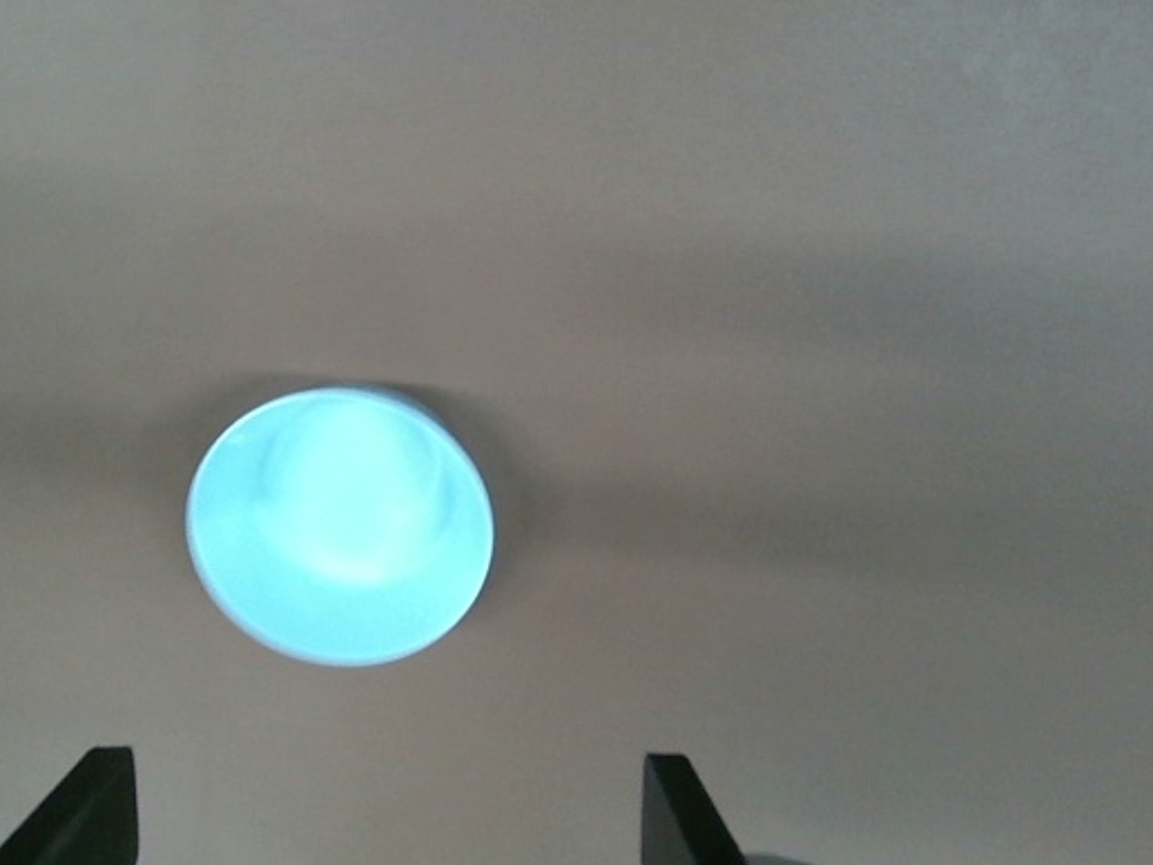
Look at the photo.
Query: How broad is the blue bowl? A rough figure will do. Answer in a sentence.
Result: I'd say 12 cm.
